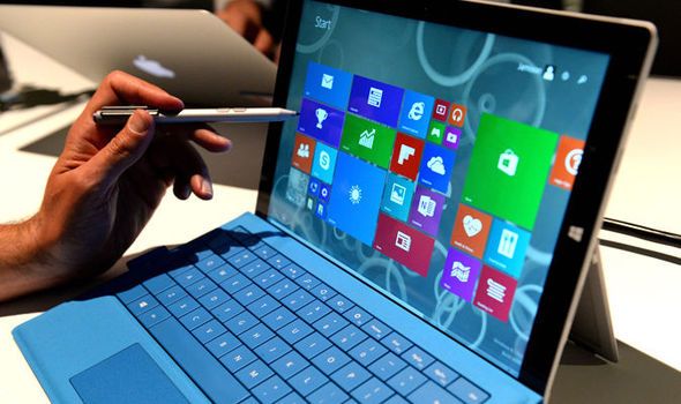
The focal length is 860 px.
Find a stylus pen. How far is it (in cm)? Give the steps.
Location: (194, 114)
Endpoints: (92, 114), (296, 114)
Apparent span = 296 − 92 = 204 px
Physical span ≈ 13.0 cm
Depth = focal length × physical span ÷ apparent span = 860 × 13.0 ÷ 204 = 54.8 cm
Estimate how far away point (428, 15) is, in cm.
48.3
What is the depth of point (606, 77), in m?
0.406
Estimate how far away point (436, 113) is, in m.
0.478
